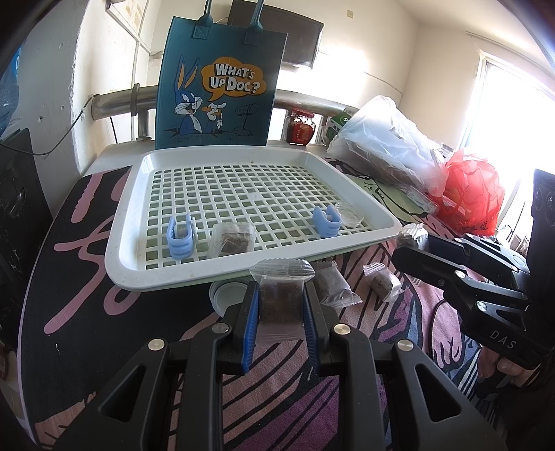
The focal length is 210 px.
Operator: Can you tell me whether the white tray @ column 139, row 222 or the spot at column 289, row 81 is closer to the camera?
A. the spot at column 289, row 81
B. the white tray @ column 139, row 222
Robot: B
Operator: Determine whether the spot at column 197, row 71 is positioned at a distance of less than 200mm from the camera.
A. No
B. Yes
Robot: A
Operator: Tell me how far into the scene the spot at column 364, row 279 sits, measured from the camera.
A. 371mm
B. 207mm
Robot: B
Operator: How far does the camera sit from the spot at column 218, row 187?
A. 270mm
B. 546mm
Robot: A
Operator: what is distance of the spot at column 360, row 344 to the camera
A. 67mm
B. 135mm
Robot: A
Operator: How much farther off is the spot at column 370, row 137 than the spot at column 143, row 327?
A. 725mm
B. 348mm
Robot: B
